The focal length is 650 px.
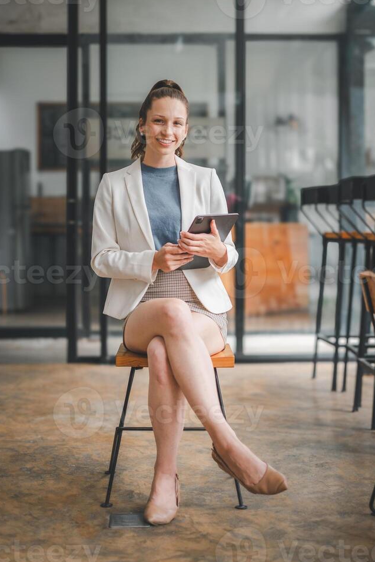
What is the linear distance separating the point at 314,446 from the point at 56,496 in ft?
3.57

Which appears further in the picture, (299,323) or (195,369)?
(299,323)

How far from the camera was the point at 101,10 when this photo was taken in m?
4.29

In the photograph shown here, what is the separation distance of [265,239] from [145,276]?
8.23 feet

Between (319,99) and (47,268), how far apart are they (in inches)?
110

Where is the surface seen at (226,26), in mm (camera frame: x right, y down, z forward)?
(261, -1709, 4337)

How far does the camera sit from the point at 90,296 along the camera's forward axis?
4513mm

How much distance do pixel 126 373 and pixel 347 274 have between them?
66.9 inches

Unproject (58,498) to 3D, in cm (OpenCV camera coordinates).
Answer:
(-43, 72, 213)

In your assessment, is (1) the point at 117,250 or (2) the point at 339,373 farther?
(2) the point at 339,373

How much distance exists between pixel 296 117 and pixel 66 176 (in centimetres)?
162

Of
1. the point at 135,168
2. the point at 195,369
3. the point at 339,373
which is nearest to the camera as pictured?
the point at 195,369

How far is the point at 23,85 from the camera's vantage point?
5325 millimetres

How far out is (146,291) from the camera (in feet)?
7.22

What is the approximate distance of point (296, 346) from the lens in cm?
453

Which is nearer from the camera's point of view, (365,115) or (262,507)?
(262,507)

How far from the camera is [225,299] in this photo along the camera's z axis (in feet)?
7.41

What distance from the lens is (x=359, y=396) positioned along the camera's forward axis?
10.5 feet

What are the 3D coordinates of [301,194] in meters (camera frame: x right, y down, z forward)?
(0.68, -0.52, 3.86)

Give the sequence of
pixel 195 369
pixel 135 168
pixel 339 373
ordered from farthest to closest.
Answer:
pixel 339 373, pixel 135 168, pixel 195 369

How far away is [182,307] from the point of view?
201cm

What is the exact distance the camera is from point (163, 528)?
1899 millimetres

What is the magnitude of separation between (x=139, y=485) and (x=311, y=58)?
3.28 m
